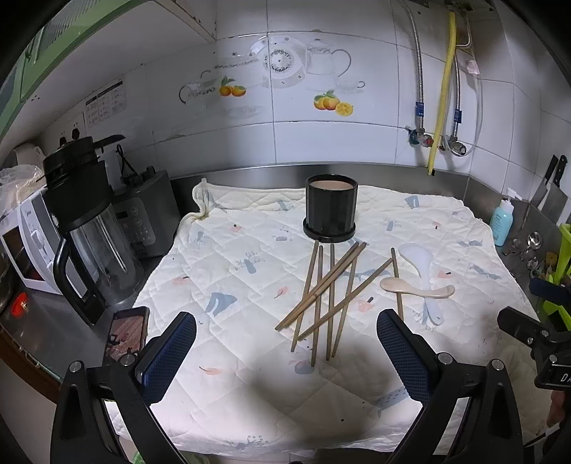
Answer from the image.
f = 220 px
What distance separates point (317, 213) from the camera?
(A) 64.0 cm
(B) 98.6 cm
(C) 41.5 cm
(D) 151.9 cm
C
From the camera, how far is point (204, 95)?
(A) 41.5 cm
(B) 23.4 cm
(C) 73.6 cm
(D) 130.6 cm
A
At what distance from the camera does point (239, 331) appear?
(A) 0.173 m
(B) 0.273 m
B
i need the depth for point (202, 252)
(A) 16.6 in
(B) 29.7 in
A
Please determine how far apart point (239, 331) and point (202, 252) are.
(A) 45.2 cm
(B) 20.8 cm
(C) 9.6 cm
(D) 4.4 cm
B
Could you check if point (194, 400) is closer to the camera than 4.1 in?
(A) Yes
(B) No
B
